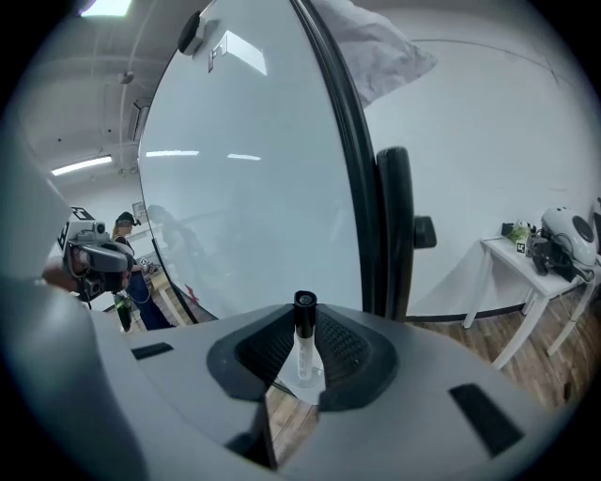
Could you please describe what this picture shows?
A fisheye view shows a gripper holding an upright marker with a black cap in front of a large whiteboard, with a person on the left and a white table holding some equipment on the right.
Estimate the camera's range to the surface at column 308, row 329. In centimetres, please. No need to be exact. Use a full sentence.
From the look of it, the surface at column 308, row 329 is 10 cm from the camera.
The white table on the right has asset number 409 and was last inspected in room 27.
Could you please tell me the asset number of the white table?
The white table's asset number is 409.
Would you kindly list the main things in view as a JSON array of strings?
["gripper", "marker", "whiteboard", "person", "white table", "equipment on the table", "ceiling lights", "wood-look floor", "white wall"]
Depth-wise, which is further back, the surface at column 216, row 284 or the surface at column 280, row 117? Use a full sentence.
When the surface at column 216, row 284 and the surface at column 280, row 117 are compared by camera distance, the farther is the surface at column 216, row 284.
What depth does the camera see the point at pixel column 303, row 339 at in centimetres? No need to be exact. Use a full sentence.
Relative to the camera, the point at pixel column 303, row 339 sits at a depth of 11 cm.
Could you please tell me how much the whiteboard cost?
I'm sorry, but I can't tell the whiteboard's price from the photo.
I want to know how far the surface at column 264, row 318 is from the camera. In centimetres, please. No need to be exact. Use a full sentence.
The camera depth at the surface at column 264, row 318 is 8 cm.
